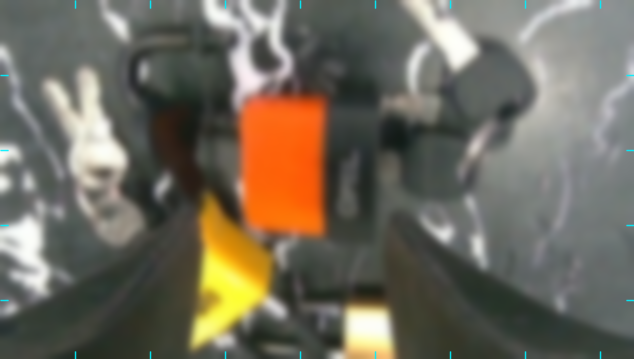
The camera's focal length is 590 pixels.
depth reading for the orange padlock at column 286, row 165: 17.4 cm.
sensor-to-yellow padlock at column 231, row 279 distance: 18.8 cm.
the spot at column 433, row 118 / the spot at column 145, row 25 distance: 9.4 cm.
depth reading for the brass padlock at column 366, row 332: 21.1 cm.
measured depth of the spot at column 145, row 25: 18.0 cm.
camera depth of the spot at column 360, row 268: 21.5 cm.
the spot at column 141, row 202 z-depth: 20.8 cm.
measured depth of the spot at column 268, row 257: 20.3 cm.
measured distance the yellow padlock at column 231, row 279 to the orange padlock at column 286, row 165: 4.2 cm.
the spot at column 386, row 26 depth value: 17.6 cm.
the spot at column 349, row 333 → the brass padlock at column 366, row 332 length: 0.6 cm.
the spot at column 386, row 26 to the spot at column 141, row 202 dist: 10.4 cm.
